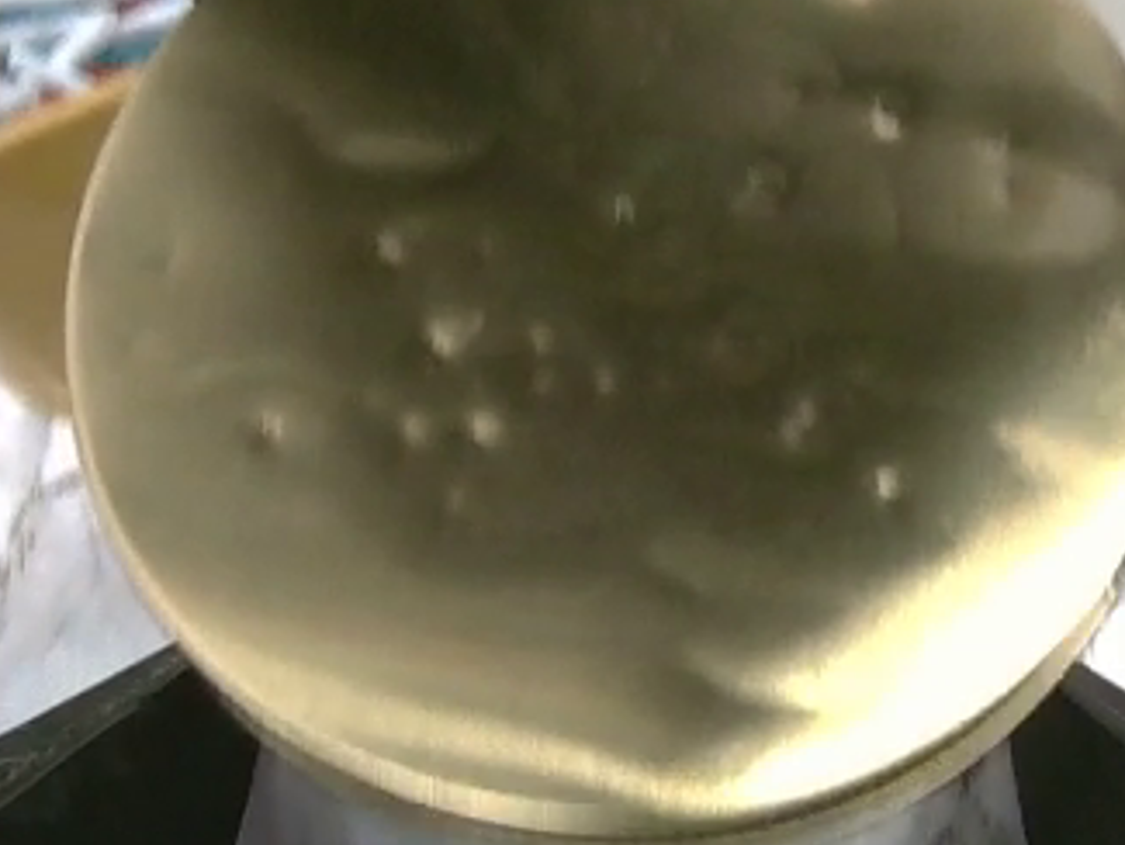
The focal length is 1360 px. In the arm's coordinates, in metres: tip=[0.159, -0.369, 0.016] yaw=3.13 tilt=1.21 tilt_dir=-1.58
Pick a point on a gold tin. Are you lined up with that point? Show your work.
Gold tin: at (631, 306)
Going straight down, the gripper lands at: (626, 686)
Gap right in the picture ≈ 0.004 m
Gap up in the picture ≈ 0.014 m
Picture right, in the arm's axes = (cos(yaw), sin(yaw)) = (cos(3.13), sin(3.13)) = (-1.000, 0.012)
Picture up, in the arm's axes = (-sin(yaw), cos(yaw)) = (-0.012, -1.000)
Move = gap right · picture right + gap up · picture up = 0.004 · (-1.000, 0.012) + 0.014 · (-0.012, -1.000) = (-0.004, -0.014) m
Goal = tip + move = (0.159, -0.369) + (-0.004, -0.014) = (0.155, -0.383) m
Length of the move = √((-0.004)² + (-0.014)²) = 0.015 m
Lined up (within 0.02 m)? 0.015 < 0.02, so yes
